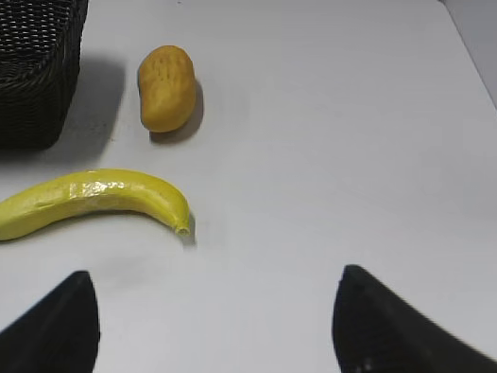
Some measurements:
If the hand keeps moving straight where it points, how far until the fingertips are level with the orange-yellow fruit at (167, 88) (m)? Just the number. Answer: 0.39
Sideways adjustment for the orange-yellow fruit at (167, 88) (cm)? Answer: 5 to the left
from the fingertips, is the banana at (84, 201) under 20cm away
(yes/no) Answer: no
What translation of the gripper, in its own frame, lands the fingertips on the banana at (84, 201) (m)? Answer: 0.11 to the left, 0.09 down, 0.28 forward
